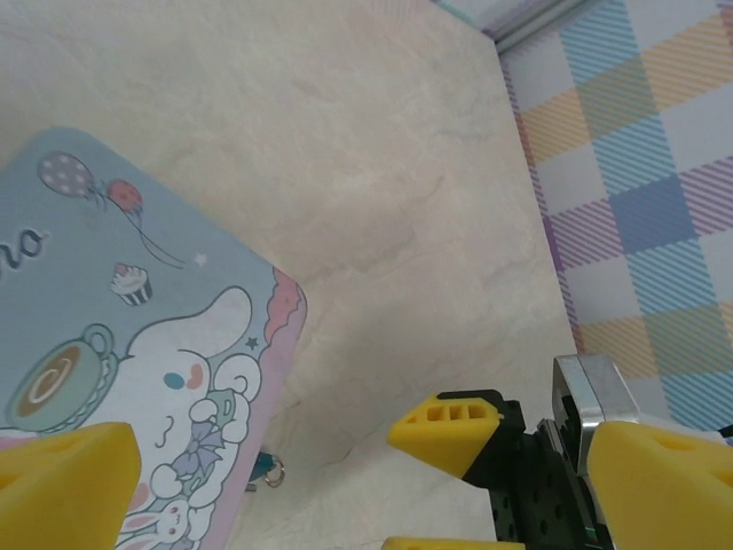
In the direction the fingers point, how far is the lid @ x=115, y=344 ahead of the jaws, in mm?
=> 62 mm along the approach axis.
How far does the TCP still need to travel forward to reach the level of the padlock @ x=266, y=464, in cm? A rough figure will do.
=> That'd be 11 cm.
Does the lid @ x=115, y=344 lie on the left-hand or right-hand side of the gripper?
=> left
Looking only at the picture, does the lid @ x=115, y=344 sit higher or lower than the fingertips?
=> The lid @ x=115, y=344 is higher in the picture.
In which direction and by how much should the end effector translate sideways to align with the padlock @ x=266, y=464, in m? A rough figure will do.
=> Roughly 0.05 m to the left for the padlock @ x=266, y=464.
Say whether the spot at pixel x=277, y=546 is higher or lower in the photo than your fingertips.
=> The spot at pixel x=277, y=546 is lower in the photo.
